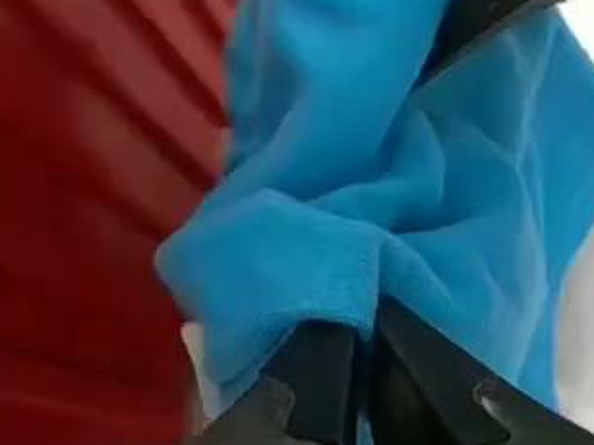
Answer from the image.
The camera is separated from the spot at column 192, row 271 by 4.2 in.
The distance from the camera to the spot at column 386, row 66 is 4.3 in.
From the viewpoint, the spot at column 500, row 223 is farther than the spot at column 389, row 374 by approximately 1.5 in.
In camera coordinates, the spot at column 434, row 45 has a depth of 4.6 in.
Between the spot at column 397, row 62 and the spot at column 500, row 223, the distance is 1.5 in.
